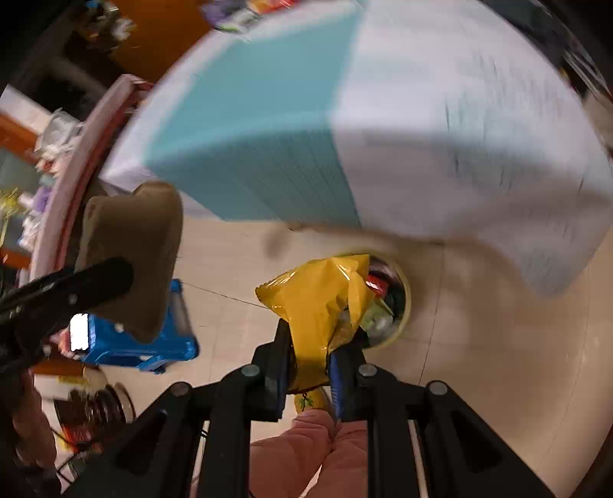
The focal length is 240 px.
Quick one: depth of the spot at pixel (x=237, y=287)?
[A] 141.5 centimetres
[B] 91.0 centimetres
B
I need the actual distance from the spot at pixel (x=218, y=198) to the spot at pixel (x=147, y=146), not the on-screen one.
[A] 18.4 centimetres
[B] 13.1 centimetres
B
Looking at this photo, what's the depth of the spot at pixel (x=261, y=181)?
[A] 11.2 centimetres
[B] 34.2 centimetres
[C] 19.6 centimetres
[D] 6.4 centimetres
C
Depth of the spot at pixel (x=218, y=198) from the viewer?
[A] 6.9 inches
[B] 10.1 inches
B
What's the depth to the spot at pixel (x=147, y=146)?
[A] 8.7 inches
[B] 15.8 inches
A
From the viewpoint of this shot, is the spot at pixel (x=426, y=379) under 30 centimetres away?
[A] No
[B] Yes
A
